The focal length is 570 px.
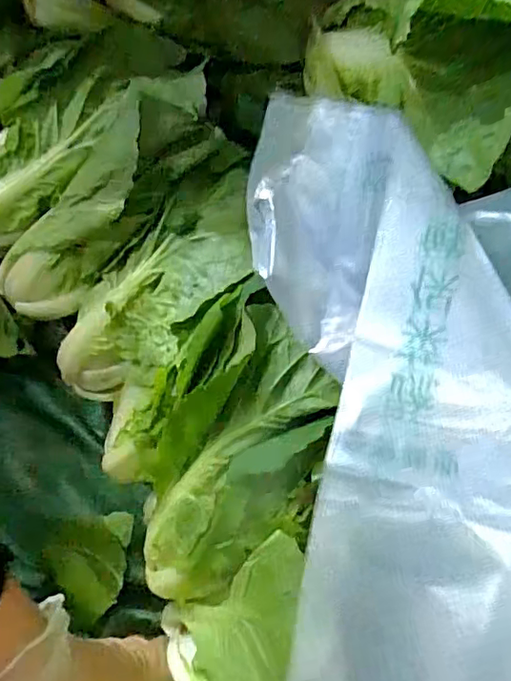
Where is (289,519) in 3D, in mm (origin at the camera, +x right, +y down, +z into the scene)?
(19, 101, 321)

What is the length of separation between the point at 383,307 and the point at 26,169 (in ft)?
1.01

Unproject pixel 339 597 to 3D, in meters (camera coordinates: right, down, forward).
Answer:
(0.037, 0.113, 0.250)

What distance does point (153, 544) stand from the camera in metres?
0.38

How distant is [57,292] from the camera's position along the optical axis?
16.97 inches

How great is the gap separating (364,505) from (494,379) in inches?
3.06

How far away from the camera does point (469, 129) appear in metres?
0.34

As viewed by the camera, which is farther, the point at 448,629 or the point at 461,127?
the point at 461,127

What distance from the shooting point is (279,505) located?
323 mm

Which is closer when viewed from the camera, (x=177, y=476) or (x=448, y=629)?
(x=448, y=629)

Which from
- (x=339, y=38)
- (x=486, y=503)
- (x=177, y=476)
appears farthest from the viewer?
(x=339, y=38)

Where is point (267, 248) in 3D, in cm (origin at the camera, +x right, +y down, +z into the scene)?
(0.7, -5.3, 32.6)

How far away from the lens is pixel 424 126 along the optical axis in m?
0.37

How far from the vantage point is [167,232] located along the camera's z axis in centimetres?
40.6

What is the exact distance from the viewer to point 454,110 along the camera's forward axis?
34.6 centimetres

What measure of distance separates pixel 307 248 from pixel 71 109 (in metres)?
0.23

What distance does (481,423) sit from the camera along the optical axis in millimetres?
238

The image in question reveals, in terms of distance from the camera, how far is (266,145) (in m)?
0.32

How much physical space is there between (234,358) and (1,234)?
0.23 m

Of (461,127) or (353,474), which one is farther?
(461,127)

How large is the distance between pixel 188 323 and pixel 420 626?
0.21 meters

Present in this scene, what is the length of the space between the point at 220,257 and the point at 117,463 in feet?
0.52

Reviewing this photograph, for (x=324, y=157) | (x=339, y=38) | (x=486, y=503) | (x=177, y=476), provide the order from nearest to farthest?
(x=486, y=503), (x=324, y=157), (x=177, y=476), (x=339, y=38)
